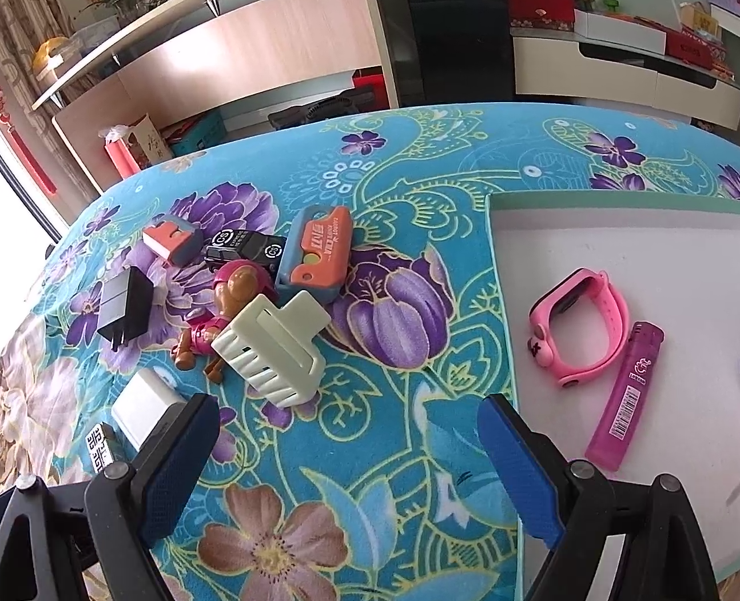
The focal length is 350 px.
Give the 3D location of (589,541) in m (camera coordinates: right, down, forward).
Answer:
(0.044, 0.047, 0.047)

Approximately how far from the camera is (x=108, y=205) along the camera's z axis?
1.260ft

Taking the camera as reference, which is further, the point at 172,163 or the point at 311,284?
the point at 172,163

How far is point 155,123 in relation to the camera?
4.230 ft

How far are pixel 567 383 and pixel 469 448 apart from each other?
0.055 meters

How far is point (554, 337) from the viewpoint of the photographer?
0.165 meters

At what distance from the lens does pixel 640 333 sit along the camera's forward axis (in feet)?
0.464

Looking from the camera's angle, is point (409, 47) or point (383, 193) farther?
point (409, 47)

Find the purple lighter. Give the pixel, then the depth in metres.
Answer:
[627, 395], 0.126 metres

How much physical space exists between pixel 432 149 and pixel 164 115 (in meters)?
1.585

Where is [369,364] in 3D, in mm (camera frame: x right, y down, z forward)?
(0, 34, 182)

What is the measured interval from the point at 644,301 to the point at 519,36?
116.5 centimetres

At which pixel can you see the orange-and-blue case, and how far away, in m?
[317,253], 0.212 m

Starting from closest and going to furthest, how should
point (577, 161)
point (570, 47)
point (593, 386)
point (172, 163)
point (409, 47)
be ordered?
point (593, 386)
point (577, 161)
point (172, 163)
point (570, 47)
point (409, 47)

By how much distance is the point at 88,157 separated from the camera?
0.978 metres

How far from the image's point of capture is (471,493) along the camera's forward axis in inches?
5.12

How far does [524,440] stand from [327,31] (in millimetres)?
1402

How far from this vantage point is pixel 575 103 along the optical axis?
108.9cm

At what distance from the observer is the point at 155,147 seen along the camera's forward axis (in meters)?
1.126
